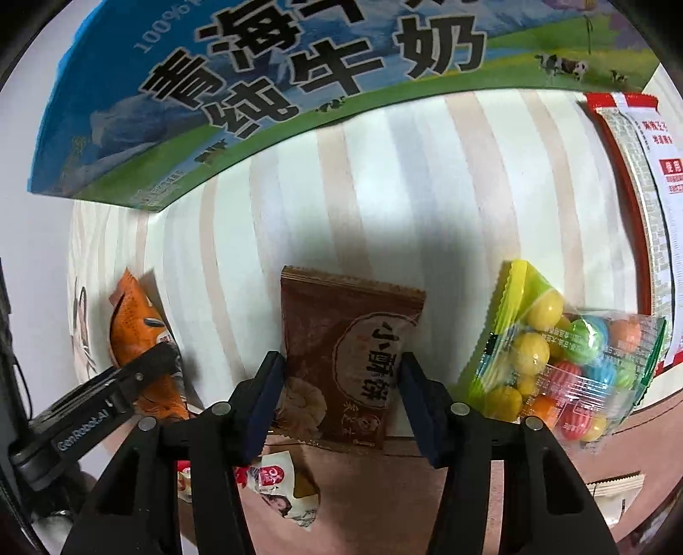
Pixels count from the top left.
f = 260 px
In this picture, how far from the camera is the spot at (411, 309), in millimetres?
100
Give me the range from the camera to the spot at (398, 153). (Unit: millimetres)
107
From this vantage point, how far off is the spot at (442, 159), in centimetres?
10.2
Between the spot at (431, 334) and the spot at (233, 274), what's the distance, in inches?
4.4
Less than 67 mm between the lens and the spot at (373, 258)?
no
